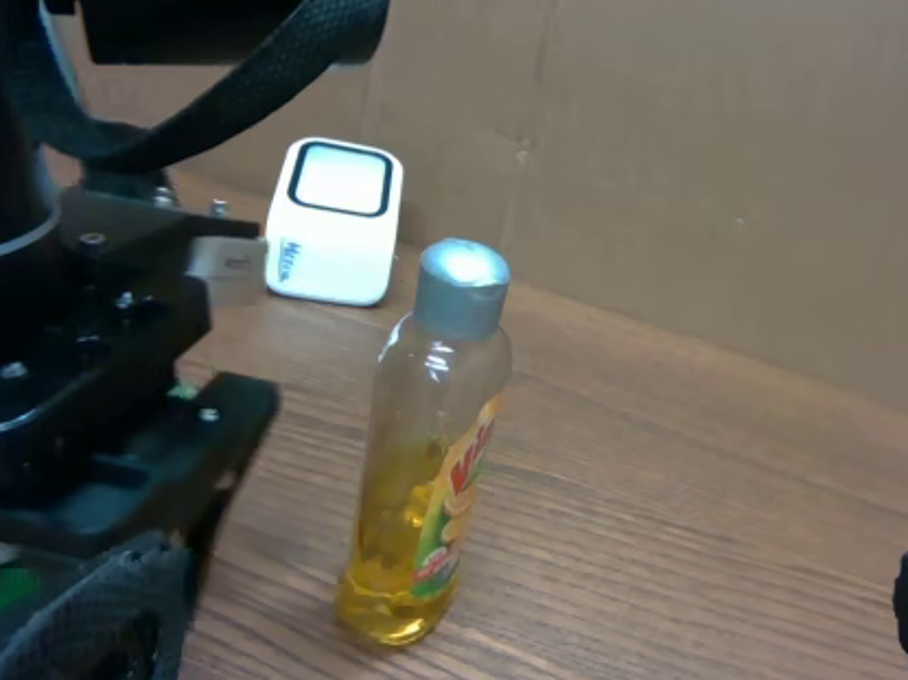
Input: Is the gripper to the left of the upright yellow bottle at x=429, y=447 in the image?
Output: no
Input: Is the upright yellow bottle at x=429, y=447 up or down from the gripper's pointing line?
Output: down
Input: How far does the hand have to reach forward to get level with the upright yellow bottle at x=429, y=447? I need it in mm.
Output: 133
